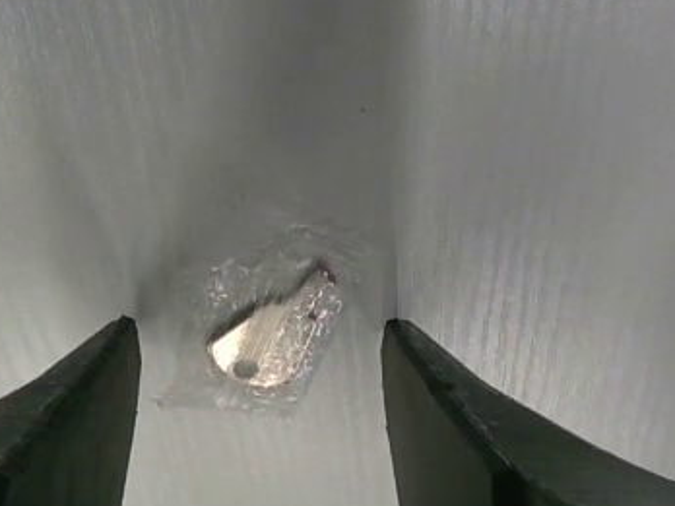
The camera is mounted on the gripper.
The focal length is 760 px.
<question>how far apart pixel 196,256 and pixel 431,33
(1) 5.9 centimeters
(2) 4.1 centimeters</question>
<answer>1</answer>
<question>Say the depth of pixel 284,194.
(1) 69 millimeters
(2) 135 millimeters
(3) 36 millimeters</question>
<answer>2</answer>
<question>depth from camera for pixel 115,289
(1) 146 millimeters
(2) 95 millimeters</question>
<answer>1</answer>
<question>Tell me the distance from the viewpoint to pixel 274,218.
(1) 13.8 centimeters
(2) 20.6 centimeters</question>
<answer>1</answer>
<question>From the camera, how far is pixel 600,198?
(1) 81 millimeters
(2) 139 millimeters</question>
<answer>2</answer>
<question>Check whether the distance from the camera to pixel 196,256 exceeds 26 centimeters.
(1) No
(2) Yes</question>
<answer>1</answer>
